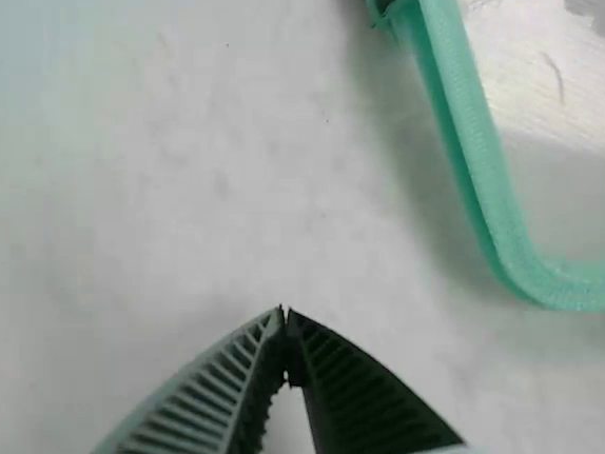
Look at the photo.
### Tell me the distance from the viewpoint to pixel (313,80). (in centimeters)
around 16.7 cm

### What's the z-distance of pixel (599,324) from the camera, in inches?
around 5.2 in

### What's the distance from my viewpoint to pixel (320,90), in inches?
around 6.5 in

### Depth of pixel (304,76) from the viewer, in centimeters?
around 16.8 cm

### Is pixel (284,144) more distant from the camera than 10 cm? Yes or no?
yes

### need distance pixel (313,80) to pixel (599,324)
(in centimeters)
around 11.7 cm

